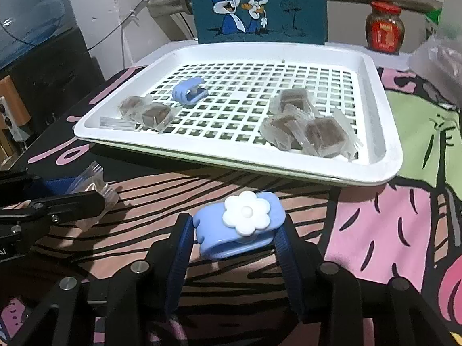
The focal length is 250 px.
**If a robot misplaced the red-lidded jar near x=383, y=24 onto the white flower near x=247, y=212's location, which direction in the image fixes it, left or right?**
Right.

**Shifting my gaze from the white flower near x=247, y=212 to the red-lidded jar near x=383, y=24 in this shot, do my eyes move left or right?**
Right.

**Suppose both were swapped for identical balls at the same spots. Which ball would appear larger, the white flower near x=247, y=212 or the red-lidded jar near x=383, y=24?**
The white flower.

**Which would be harder to squeeze onto a nearly full shelf, the red-lidded jar near x=383, y=24 or the white flower near x=247, y=212?**
The red-lidded jar.

**A laser rangefinder at the camera fires one pulse that strikes both the red-lidded jar near x=383, y=24 and the white flower near x=247, y=212. Does the reflection off the red-lidded jar near x=383, y=24 come back later?**
Yes.

**A snug case is made for the red-lidded jar near x=383, y=24 and another for the white flower near x=247, y=212. Which case should the gripper reach for to store the red-lidded jar near x=383, y=24, the bigger box or the smaller box?**
The bigger box.

